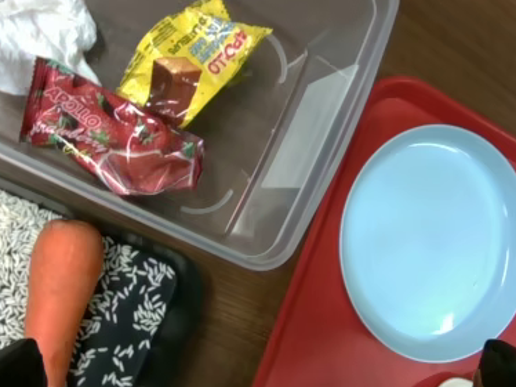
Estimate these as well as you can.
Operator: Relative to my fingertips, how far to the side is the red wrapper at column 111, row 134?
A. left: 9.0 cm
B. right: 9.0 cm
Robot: A
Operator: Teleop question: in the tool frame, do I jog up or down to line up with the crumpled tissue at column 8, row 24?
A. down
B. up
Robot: B
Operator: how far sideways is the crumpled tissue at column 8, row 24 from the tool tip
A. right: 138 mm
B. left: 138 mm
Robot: B
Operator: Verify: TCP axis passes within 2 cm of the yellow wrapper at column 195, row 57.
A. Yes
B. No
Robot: B
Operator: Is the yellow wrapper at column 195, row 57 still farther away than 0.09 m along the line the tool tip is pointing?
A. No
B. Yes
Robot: B
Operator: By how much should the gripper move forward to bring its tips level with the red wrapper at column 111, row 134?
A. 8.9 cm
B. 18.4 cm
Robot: B
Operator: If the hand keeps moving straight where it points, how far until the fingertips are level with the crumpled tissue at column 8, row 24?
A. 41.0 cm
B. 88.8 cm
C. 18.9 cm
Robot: C
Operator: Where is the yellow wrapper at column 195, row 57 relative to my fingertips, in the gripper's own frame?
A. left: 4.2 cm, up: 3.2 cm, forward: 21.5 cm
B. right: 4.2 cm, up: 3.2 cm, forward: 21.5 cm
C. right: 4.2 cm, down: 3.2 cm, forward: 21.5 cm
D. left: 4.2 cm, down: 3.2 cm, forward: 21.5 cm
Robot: A
